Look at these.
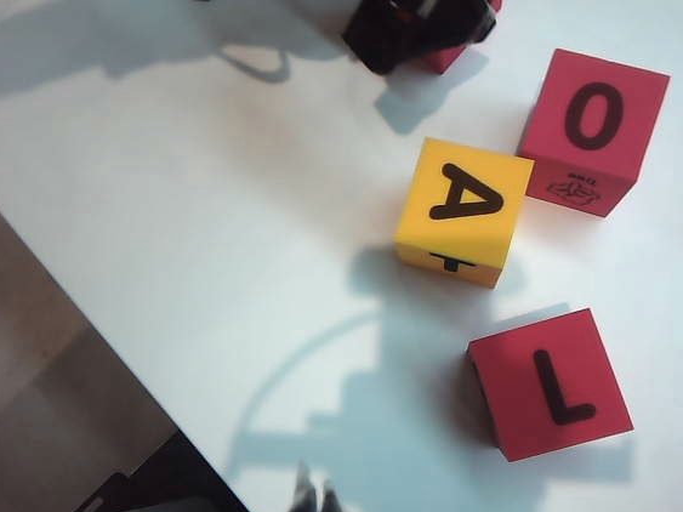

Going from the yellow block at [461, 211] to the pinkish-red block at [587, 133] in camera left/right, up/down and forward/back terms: 54 mm to the right, 33 mm up and 3 mm back.
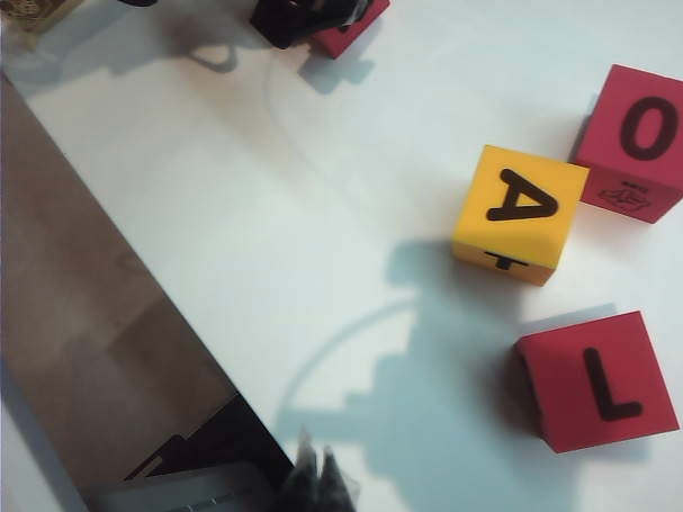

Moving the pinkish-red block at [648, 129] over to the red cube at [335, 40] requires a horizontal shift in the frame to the left.
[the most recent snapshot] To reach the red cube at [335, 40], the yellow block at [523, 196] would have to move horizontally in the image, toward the left.
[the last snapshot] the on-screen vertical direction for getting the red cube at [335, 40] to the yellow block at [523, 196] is down
